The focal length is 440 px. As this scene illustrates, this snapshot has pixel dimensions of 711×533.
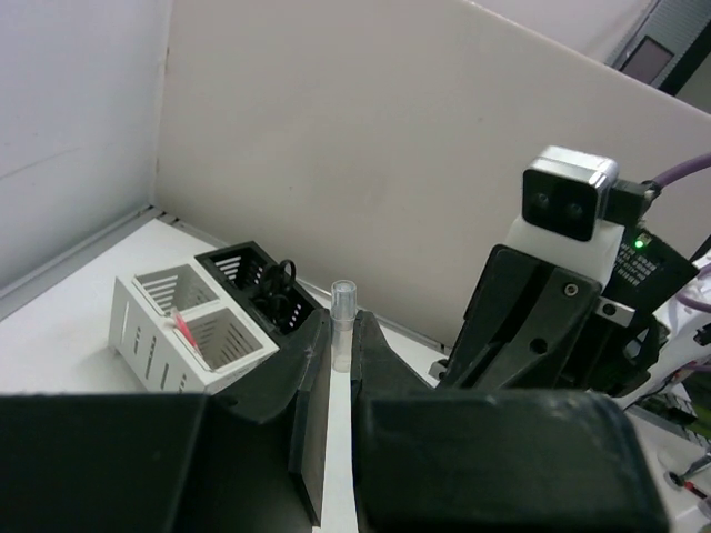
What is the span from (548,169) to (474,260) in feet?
2.045

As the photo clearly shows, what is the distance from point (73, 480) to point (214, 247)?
86.3cm

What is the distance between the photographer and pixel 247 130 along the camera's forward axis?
2.577ft

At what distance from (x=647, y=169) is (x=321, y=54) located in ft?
1.807

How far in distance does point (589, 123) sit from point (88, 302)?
0.797 m

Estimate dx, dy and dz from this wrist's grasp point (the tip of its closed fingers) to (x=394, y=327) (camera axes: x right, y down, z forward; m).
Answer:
(0.081, 0.096, 0.745)

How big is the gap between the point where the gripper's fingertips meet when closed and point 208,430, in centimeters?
10.9

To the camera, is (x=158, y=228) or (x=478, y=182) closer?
(x=478, y=182)

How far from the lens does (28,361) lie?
52.3 centimetres

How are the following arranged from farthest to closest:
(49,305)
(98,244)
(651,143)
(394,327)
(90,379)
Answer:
1. (394,327)
2. (98,244)
3. (651,143)
4. (49,305)
5. (90,379)

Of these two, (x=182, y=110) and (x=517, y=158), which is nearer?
(x=517, y=158)

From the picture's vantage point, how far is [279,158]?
31.51 inches

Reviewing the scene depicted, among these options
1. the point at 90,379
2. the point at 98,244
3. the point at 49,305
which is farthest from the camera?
the point at 98,244

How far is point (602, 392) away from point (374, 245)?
572 mm

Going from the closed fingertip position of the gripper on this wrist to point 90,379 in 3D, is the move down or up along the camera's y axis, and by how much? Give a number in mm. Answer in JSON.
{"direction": "down", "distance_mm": 117}

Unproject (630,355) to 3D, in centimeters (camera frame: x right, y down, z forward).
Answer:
(20.3, 6.3, 32.1)

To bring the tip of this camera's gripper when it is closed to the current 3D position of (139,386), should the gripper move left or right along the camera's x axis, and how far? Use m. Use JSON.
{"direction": "left", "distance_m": 0.276}

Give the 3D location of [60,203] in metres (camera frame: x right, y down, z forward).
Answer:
(-0.458, -0.105, 0.660)

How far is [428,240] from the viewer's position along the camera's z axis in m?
0.828

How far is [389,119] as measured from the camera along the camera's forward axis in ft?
2.377

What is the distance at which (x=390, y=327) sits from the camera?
88.2 cm

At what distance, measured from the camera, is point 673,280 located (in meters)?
0.263

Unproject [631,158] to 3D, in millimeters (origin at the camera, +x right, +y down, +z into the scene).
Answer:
(432, -180, 679)

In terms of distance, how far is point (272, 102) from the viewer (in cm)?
74.9

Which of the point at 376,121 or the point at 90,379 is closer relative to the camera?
the point at 90,379

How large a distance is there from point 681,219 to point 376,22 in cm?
59.7

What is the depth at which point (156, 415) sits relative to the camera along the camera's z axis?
1.32 inches
